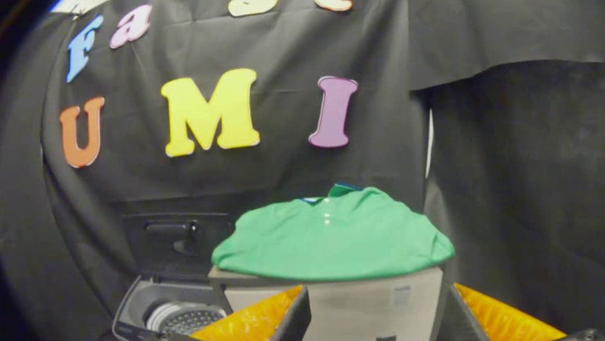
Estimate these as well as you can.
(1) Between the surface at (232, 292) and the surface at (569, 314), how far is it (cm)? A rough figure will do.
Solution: About 72 centimeters
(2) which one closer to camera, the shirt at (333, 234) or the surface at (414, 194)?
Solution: The shirt at (333, 234)
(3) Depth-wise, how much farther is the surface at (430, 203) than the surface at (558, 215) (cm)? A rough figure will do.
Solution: About 55 centimeters
